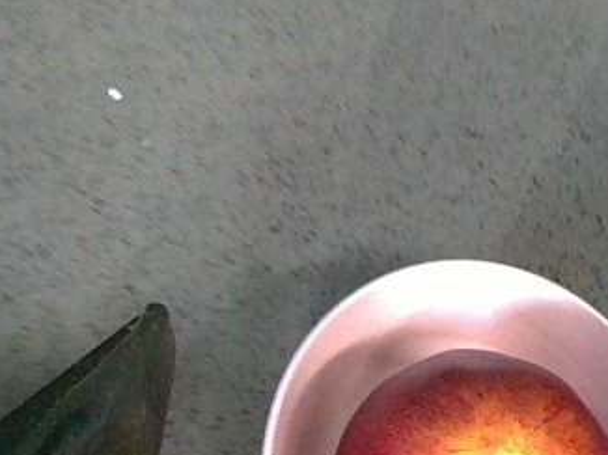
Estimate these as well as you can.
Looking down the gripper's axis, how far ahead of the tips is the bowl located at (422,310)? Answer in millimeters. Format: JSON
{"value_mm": 99}
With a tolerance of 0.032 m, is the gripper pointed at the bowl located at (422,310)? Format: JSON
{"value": false}
